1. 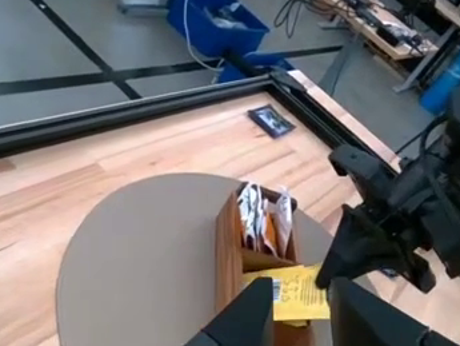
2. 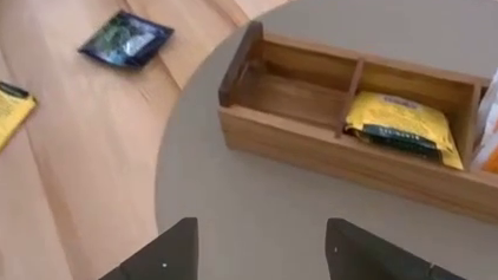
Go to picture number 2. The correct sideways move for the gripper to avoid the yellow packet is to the left.
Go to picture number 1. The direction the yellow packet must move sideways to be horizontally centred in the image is left.
